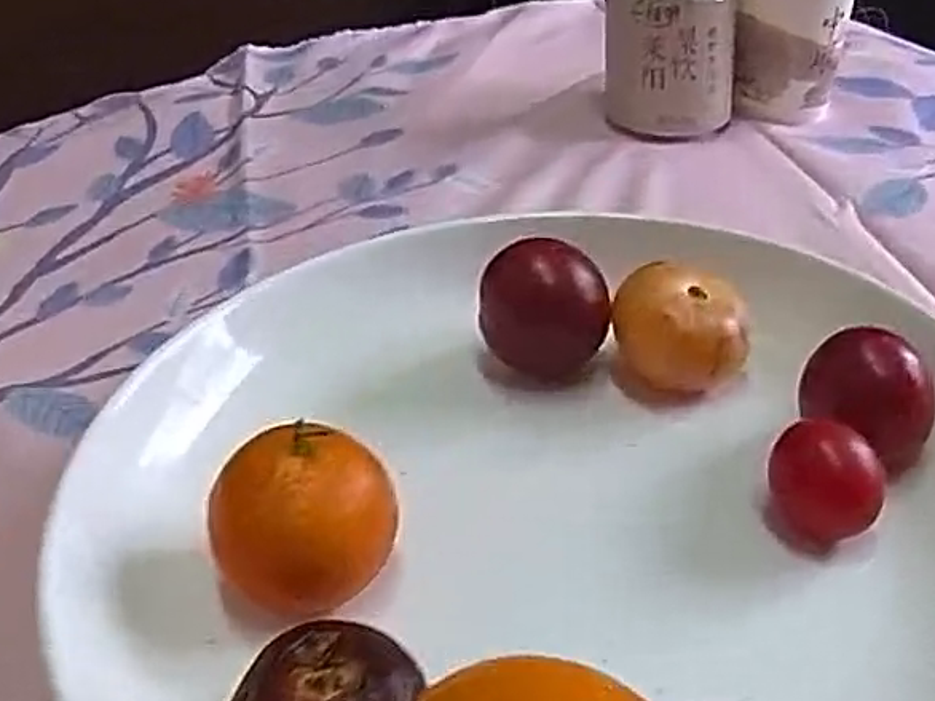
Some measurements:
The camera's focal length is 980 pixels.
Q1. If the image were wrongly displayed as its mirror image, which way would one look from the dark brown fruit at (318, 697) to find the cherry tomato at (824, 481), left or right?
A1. Left

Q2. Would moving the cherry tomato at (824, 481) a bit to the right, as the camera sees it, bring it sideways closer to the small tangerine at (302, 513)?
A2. No

